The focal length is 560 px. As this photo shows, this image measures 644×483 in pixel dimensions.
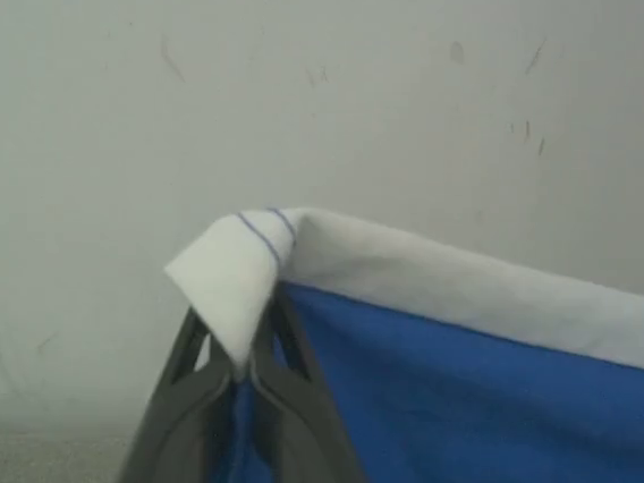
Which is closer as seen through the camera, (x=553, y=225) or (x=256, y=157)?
(x=256, y=157)

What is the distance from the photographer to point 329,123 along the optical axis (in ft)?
1.273

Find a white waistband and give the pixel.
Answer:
(558, 310)

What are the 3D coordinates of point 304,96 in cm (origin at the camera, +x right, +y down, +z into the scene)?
(-1.3, -9.7, 37.5)

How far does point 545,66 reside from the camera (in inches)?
16.00

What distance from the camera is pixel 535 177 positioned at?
45.0 cm

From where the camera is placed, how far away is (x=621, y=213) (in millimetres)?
487

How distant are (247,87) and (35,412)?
0.322 metres

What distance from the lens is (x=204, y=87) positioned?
355 mm

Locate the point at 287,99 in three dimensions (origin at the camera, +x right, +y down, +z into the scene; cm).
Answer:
(-2.5, -9.5, 37.3)

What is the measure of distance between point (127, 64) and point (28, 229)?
0.451 ft

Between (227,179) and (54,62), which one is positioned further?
(227,179)

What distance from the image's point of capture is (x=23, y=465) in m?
0.325

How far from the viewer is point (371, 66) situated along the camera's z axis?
0.376 m

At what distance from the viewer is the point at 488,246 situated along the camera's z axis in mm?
470

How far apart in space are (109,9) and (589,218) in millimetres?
398

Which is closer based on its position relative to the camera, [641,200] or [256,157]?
[256,157]

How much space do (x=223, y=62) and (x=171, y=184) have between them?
9.1 centimetres
